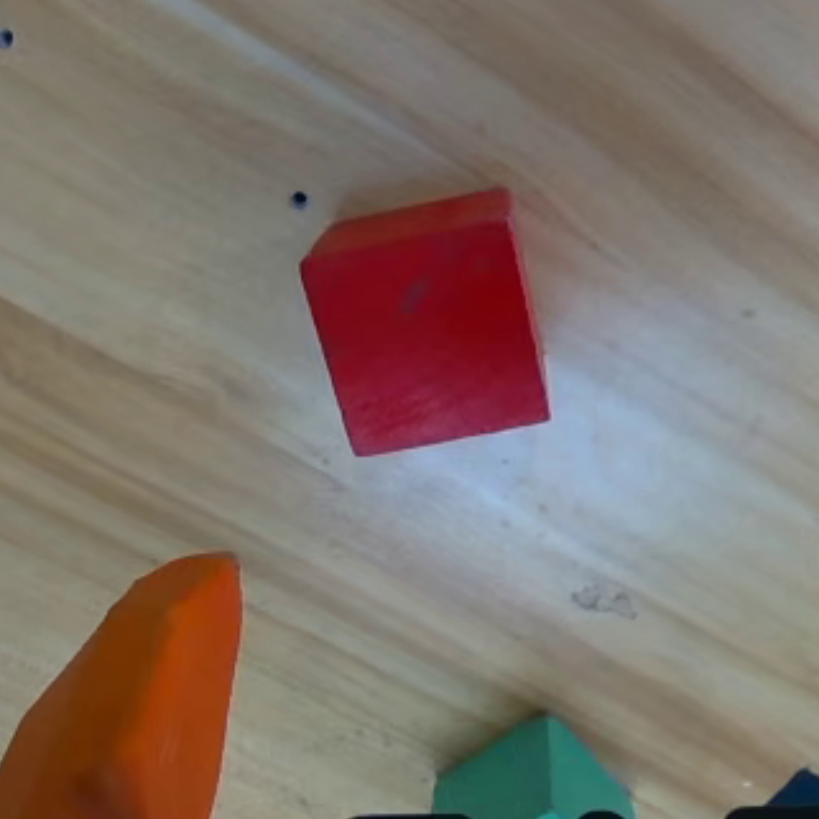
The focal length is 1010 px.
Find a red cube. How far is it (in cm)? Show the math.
Position in the image: (424, 320)
Endpoints: (320, 346), (532, 303)
Size in the image = √((532 − 320)² + (346 − 303)²) = 216 px
Real size ≈ 4.0 cm
Distance from the camera = focal length × real size ÷ size in the image = 1010 × 4.0 ÷ 216 = 18.7 cm
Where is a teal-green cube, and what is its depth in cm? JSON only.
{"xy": [534, 787], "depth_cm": 24.9}
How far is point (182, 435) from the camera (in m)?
0.24
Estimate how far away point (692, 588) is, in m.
0.26
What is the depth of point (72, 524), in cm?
25.3
